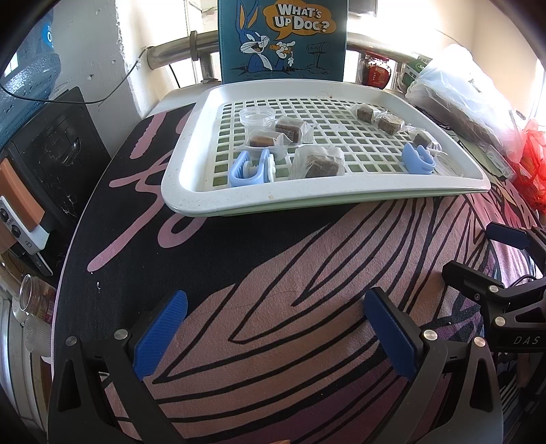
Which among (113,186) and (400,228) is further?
(113,186)

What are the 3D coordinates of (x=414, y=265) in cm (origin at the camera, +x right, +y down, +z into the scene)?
(9.8, 2.6, 12.2)

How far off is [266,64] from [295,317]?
1.422 ft

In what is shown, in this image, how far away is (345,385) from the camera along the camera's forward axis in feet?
0.27

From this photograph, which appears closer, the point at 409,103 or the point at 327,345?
the point at 327,345

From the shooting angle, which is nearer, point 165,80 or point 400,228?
point 400,228

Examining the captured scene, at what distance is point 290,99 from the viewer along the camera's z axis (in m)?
0.26

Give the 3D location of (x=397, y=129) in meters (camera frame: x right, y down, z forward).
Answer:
(0.144, -0.116, 0.196)

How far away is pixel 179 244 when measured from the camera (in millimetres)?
133

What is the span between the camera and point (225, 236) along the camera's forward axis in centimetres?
13.7

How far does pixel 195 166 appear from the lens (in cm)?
14.8

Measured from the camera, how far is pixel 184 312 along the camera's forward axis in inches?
4.09

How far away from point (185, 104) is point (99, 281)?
12.81 inches

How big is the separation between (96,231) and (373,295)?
0.22 metres

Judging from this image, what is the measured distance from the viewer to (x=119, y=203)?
0.514 feet

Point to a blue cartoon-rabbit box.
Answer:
(283, 38)

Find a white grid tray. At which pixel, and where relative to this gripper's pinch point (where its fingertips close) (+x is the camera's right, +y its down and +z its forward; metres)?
(324, 195), offset (0.027, -0.053, -0.022)

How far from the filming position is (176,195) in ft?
0.37

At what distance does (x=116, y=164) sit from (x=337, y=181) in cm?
25.3

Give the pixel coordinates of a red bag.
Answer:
[532, 164]
